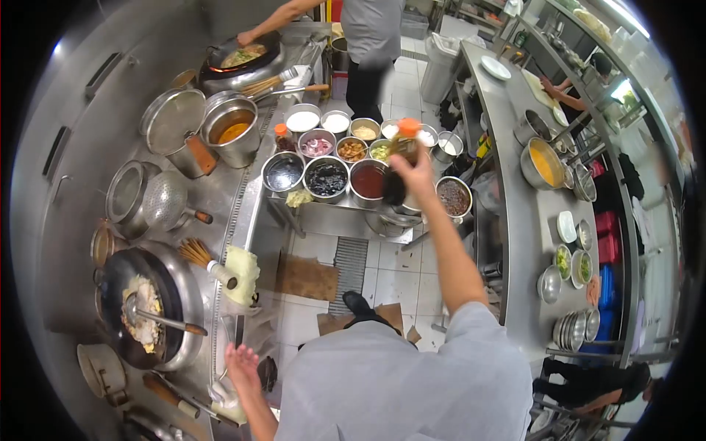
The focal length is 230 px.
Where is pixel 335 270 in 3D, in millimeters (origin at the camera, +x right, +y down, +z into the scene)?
(-145, 342, 1534)

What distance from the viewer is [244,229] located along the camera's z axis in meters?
0.72

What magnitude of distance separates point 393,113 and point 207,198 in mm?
1892

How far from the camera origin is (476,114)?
131.6 cm

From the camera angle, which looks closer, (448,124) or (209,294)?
(209,294)

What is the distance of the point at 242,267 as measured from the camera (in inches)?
26.89

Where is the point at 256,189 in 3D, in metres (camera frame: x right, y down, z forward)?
(-0.370, -0.115, 0.775)

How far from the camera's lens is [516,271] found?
2.164ft

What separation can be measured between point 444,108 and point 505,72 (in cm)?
74.7

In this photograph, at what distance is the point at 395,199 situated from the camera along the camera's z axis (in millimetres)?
503

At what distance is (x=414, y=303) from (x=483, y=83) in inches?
61.77

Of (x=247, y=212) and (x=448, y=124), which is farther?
(x=448, y=124)

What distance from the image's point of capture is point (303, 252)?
1540 millimetres

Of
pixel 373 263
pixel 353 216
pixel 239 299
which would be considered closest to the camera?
pixel 239 299

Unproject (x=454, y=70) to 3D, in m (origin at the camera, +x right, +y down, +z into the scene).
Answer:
(0.882, -1.344, 1.547)

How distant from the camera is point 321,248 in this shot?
1.58 metres

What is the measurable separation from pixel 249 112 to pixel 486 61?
1506 mm

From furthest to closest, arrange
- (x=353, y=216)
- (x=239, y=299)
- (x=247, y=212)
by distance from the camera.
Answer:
(x=353, y=216)
(x=247, y=212)
(x=239, y=299)

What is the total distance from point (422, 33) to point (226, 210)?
3.96 m

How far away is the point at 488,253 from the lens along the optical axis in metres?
1.03

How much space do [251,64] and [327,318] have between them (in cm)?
165.4

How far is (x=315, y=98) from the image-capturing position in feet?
4.87

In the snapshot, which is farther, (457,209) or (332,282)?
(332,282)
